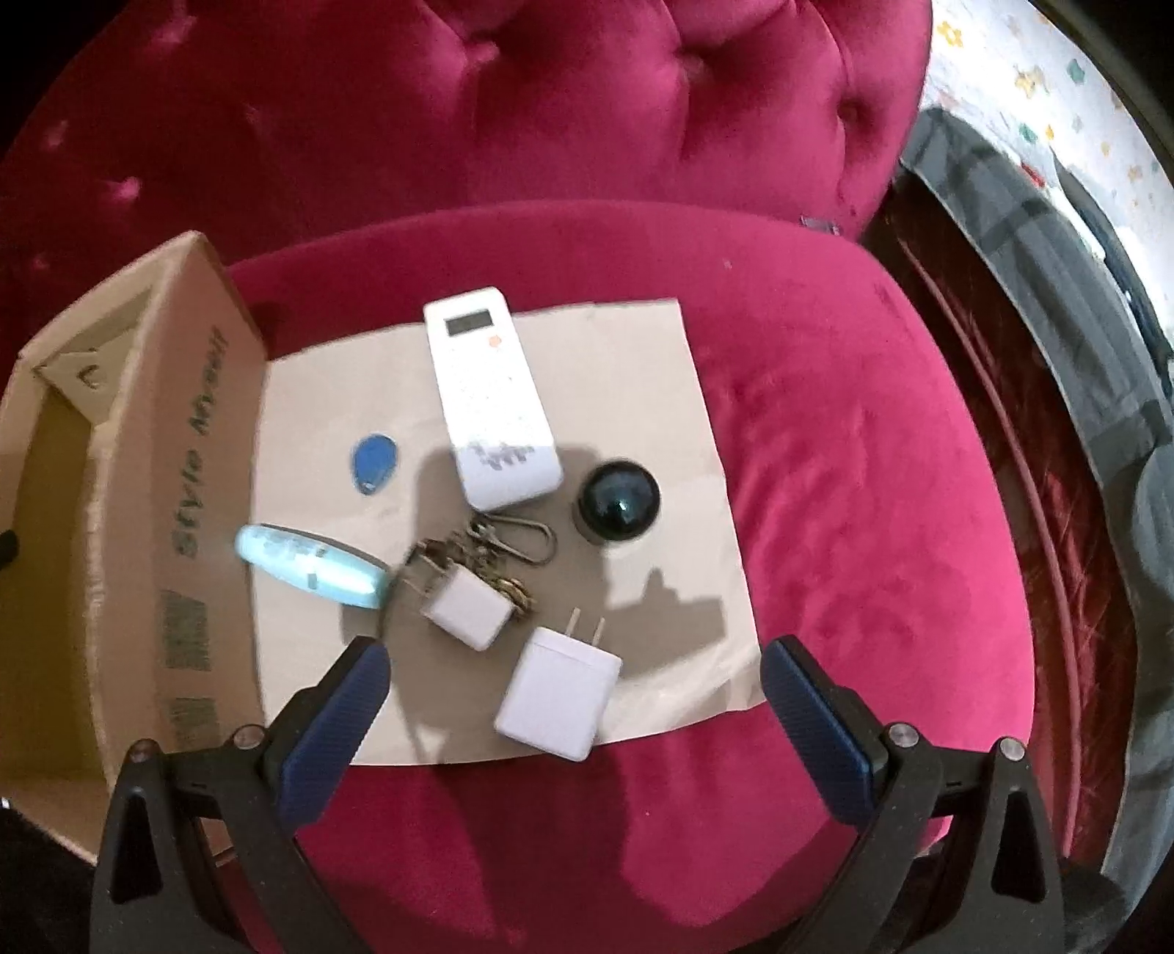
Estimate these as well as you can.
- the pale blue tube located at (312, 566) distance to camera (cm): 18
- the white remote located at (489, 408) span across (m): 0.05
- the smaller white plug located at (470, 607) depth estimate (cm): 18
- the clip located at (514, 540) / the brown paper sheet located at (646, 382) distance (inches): 5
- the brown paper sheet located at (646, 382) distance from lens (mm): 247
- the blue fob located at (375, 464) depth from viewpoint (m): 0.22
